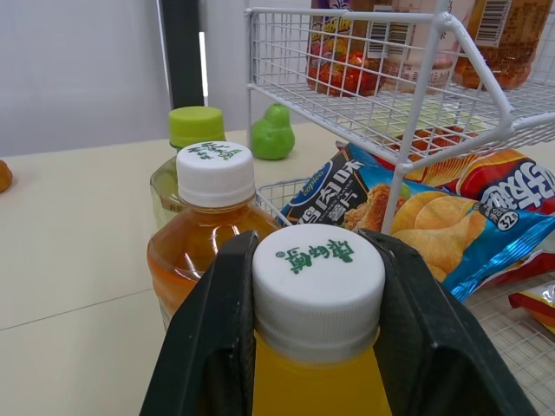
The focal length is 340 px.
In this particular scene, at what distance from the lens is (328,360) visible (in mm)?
73

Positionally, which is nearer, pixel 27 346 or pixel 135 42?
pixel 27 346

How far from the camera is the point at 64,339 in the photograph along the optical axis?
9.40 inches

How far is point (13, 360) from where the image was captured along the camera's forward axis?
223 millimetres

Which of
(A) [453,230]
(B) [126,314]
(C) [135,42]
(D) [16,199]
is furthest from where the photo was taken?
(C) [135,42]

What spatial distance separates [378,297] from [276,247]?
26mm

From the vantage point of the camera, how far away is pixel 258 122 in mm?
525

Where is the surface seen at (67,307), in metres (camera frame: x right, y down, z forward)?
(-0.169, 0.077, 0.264)

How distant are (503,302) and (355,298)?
26.9cm

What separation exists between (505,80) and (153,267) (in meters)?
0.28

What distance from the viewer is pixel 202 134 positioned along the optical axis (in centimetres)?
17.7

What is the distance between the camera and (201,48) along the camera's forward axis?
70.3cm

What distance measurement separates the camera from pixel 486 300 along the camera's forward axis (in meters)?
0.27

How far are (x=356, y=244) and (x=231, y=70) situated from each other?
29.24 inches

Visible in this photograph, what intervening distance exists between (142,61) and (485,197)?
0.67 meters

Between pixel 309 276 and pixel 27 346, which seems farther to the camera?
pixel 27 346

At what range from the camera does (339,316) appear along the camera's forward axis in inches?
2.68

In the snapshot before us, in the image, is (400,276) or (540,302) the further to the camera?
(540,302)

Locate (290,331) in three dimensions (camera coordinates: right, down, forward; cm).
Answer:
(0.2, 2.6, 7.2)

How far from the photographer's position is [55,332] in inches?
9.60

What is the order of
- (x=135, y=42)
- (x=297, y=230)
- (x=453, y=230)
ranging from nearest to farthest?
1. (x=297, y=230)
2. (x=453, y=230)
3. (x=135, y=42)

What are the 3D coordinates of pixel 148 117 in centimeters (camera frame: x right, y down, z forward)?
(-28.7, -19.9, 73.3)
